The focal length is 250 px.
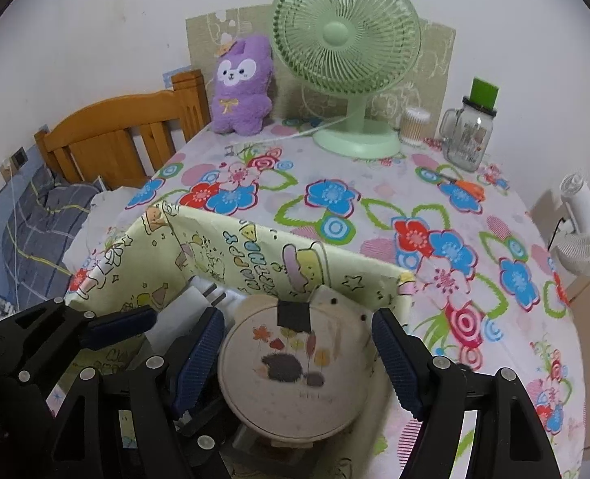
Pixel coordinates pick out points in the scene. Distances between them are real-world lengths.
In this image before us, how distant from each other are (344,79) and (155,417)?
385 millimetres

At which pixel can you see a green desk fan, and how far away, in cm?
(346, 49), 25.2 cm

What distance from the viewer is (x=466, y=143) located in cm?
36.6

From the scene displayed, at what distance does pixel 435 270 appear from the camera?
24.6 cm

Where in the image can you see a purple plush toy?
(243,86)

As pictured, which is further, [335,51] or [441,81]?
[441,81]

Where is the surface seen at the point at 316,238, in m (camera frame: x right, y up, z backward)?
(0.024, 0.001, -0.282)

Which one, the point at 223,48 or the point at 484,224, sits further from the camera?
the point at 223,48

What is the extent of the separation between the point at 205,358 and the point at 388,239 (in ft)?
0.80

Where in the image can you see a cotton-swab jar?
[416,124]

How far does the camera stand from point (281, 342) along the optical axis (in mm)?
112

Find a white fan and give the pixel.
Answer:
(588,229)

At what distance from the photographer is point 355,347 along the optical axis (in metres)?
0.11

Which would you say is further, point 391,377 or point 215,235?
point 215,235

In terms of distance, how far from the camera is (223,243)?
0.565ft

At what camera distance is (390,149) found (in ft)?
1.37

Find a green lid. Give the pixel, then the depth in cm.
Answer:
(484, 94), 29.1 cm

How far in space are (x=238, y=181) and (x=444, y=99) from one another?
1.586 ft

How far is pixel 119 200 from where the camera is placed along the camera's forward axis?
47.1 cm

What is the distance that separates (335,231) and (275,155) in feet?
0.67

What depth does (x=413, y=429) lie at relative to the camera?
14.1cm

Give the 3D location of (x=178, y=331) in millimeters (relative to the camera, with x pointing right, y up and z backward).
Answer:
(-83, -65, -157)
